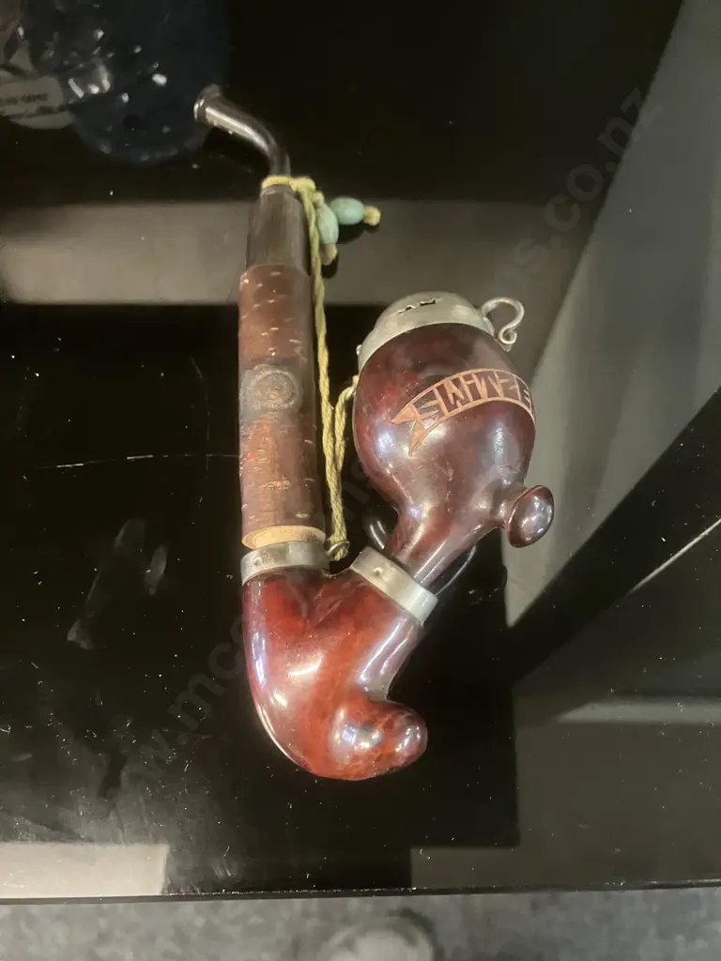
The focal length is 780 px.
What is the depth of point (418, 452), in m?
0.207
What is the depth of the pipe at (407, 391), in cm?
23.2
